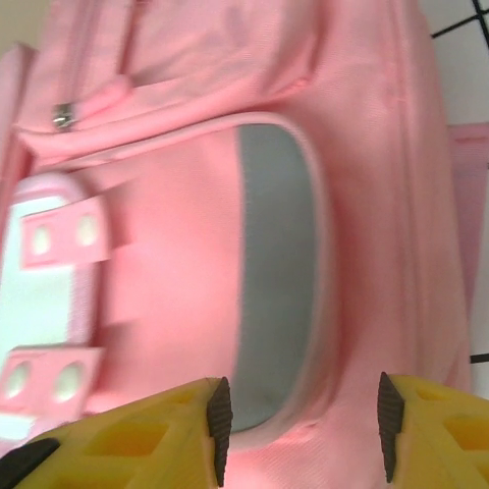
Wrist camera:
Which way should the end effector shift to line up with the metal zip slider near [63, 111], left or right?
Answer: left
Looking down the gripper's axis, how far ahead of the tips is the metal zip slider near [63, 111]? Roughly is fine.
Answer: 13 centimetres
